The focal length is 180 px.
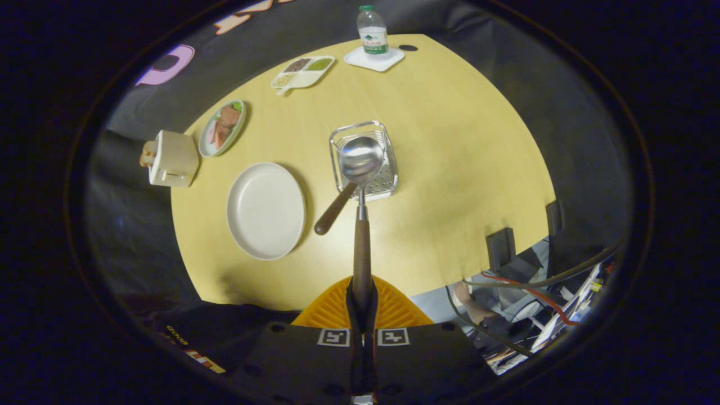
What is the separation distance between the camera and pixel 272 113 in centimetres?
35.0

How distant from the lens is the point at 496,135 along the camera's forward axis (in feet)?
0.942

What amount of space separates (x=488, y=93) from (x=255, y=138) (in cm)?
59.3

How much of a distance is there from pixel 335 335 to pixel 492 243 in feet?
1.019

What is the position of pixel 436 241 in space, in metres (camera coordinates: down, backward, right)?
(0.062, -0.296, 0.126)

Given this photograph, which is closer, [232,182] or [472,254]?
[472,254]

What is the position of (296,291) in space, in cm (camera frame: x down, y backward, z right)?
(18.6, -31.8, -13.4)

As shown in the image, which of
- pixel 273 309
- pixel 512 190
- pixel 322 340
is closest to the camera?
pixel 322 340

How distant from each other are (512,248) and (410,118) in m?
0.343

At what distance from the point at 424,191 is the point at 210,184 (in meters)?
0.522

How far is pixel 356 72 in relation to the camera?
1.091 feet

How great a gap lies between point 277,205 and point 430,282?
0.329m

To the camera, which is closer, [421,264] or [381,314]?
[381,314]

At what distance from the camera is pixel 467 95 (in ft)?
0.972

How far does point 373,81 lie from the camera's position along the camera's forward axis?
32.5cm

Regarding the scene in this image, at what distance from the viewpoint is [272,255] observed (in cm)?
31.9

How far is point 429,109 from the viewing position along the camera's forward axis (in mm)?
307

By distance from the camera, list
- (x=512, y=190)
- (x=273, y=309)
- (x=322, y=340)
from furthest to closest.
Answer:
(x=273, y=309)
(x=512, y=190)
(x=322, y=340)

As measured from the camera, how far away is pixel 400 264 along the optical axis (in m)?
0.300

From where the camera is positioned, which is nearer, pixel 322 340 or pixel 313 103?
pixel 322 340

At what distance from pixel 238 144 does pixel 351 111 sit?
292mm

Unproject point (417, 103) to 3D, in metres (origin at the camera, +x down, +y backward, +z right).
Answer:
(-0.254, -0.311, 0.113)

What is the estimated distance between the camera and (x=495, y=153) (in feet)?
0.940
